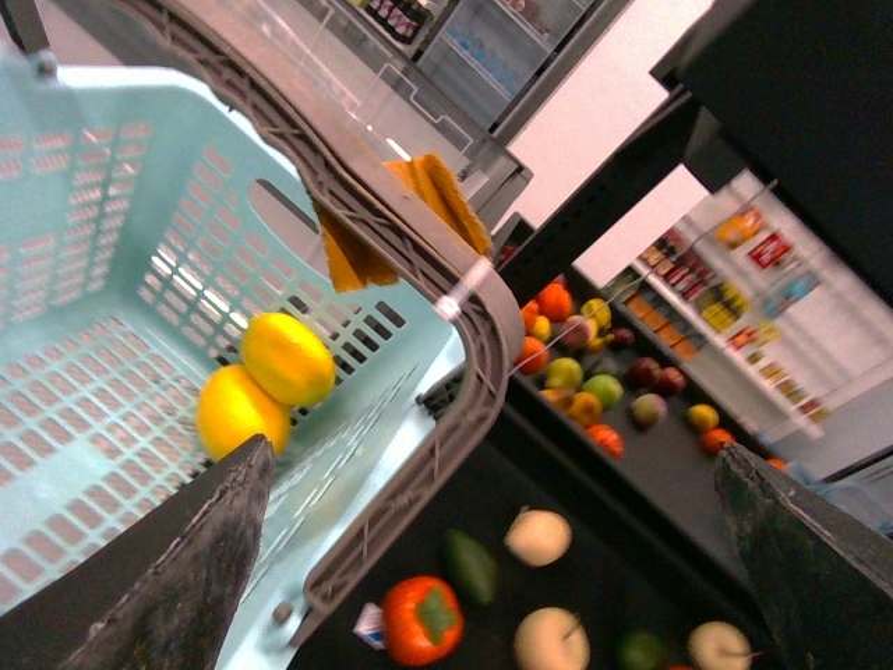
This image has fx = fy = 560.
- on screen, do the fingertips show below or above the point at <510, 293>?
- below
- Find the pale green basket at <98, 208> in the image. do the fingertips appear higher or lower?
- lower
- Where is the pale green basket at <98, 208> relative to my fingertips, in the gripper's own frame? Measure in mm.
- 244 millimetres left; 40 millimetres down; 292 millimetres forward
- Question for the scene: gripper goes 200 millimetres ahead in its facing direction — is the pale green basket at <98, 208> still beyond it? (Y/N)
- Y
